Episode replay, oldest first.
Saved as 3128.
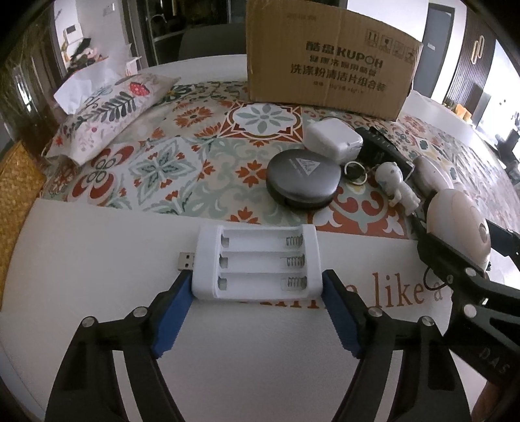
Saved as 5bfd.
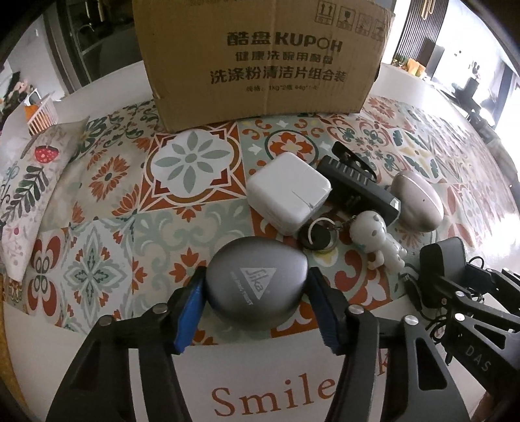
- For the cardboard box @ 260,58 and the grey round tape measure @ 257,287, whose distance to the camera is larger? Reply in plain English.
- Measured from the camera, the farther of the cardboard box @ 260,58 and the grey round tape measure @ 257,287 is the cardboard box.
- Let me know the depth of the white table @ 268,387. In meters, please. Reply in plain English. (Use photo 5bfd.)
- The depth of the white table @ 268,387 is 0.093 meters.
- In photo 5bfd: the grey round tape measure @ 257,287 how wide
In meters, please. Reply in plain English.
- A grasp on the grey round tape measure @ 257,287 requires a jaw opening of about 0.053 meters.
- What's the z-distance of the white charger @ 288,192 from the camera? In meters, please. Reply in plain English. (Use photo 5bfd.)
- The white charger @ 288,192 sits 0.120 meters from the camera.
